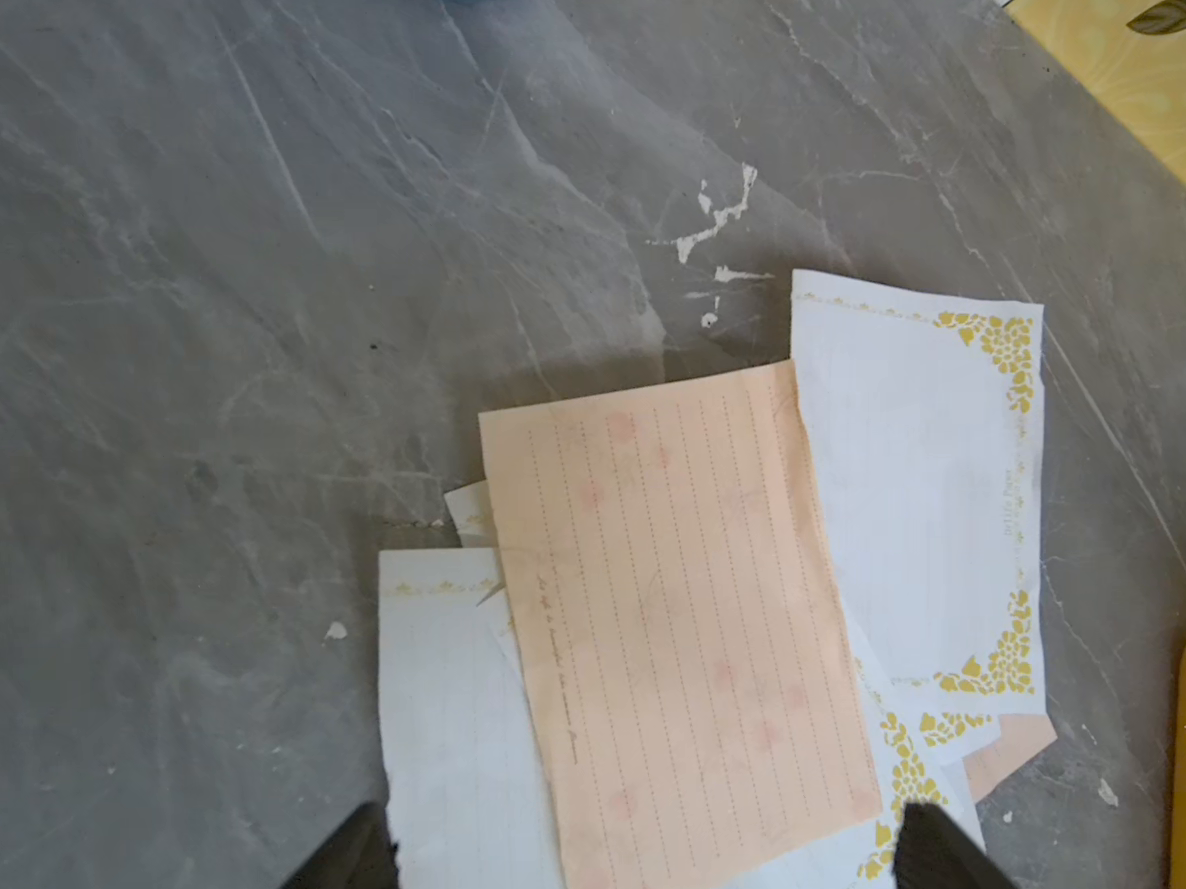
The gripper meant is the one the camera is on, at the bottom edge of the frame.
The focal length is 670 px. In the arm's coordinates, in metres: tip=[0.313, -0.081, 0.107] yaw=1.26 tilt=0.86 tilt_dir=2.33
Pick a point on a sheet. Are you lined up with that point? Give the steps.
Sheet: pixel (655, 507)
Going straight down, the gripper lands at: (464, 754)
Gap right in the image: about 0.054 m
Gap up in the image: about 0.066 m
Image right, in the arm's axes = (cos(yaw), sin(yaw)) = (cos(1.26), sin(1.26)) = (0.306, 0.952)
Image up, in the arm's axes = (-sin(yaw), cos(yaw)) = (-0.952, 0.306)
Move = gap right * image right + gap up * image up = 0.054 * (0.306, 0.952) + 0.066 * (-0.952, 0.306) = (-0.046, 0.072) m
New position = tip + move = (0.313, -0.081) + (-0.046, 0.072) = (0.267, -0.009) m
Distance to move = sqrt((-0.046)^2 + 0.072^2) = 0.085 m
Lined up (within 0.02 m)? 0.085 >= 0.02, so no
